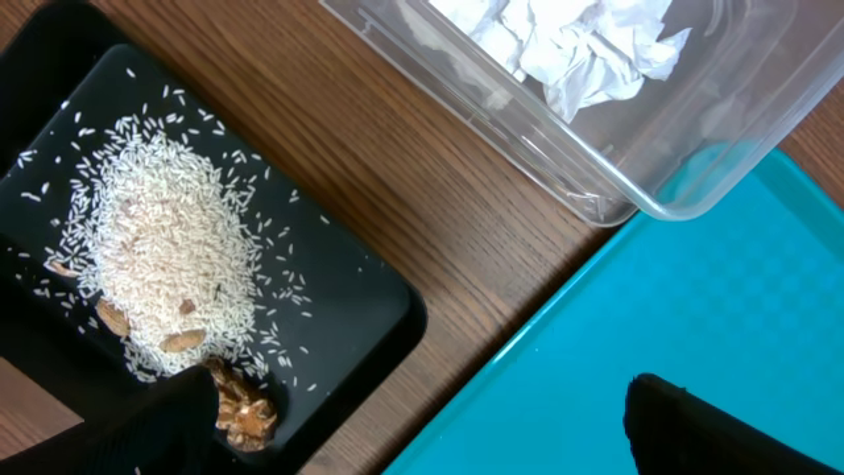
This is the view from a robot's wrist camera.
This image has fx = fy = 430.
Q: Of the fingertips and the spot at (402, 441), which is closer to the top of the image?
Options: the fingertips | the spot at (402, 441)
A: the fingertips
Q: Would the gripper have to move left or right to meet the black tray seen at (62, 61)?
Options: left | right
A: left
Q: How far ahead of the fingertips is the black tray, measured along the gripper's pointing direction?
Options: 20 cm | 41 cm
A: 20 cm
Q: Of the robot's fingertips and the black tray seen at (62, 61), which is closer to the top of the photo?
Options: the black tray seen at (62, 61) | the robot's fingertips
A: the black tray seen at (62, 61)
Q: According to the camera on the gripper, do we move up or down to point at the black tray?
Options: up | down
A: up
